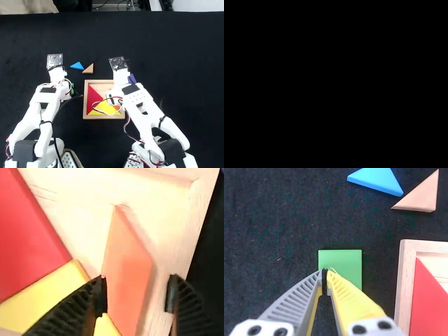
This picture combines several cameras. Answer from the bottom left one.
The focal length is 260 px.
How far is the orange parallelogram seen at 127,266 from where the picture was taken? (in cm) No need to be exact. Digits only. 14
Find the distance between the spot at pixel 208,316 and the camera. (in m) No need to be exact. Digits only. 0.10
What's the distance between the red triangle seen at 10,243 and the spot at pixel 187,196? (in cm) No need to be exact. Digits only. 10
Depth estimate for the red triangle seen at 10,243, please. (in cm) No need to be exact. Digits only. 15
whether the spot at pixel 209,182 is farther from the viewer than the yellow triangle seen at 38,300 nope
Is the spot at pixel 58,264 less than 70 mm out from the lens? nope
